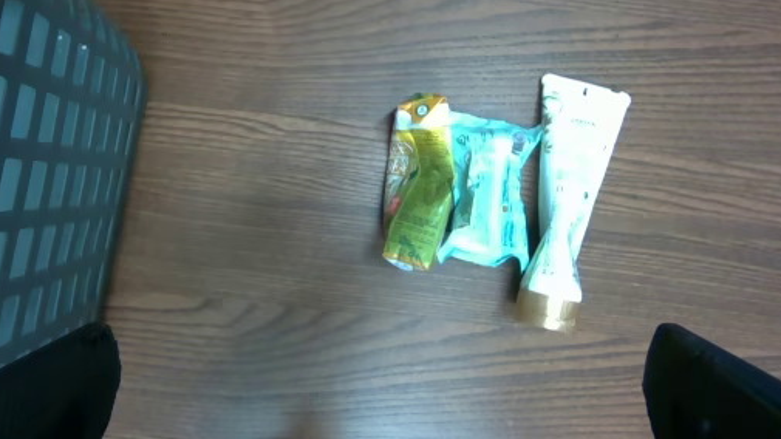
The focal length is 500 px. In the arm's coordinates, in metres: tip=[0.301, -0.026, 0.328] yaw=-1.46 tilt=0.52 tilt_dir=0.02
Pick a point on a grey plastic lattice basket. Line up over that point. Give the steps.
Grey plastic lattice basket: pixel (11, 88)
Spot straight below the gripper: (350, 238)
Error right in the image: about -0.159 m
Error up in the image: about 0.079 m
Image right, in the arm's axes = (cos(yaw), sin(yaw)) = (cos(-1.46), sin(-1.46)) = (0.111, -0.994)
Image up, in the arm's axes = (-sin(yaw), cos(yaw)) = (0.994, 0.111)
Move = error right * image right + error up * image up = -0.159 * (0.111, -0.994) + 0.079 * (0.994, 0.111) = (0.061, 0.167) m
Goal = tip + move = (0.301, -0.026) + (0.061, 0.167) = (0.362, 0.141) m
Length of the move = sqrt(0.061^2 + 0.167^2) = 0.178 m
Lined up before the move (within 0.02 m)? 0.178 >= 0.02, so no
